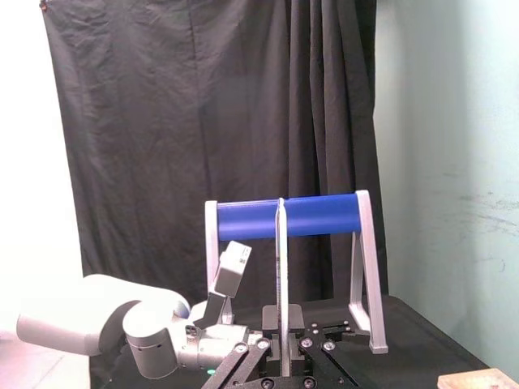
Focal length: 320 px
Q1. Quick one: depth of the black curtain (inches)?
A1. 51.7

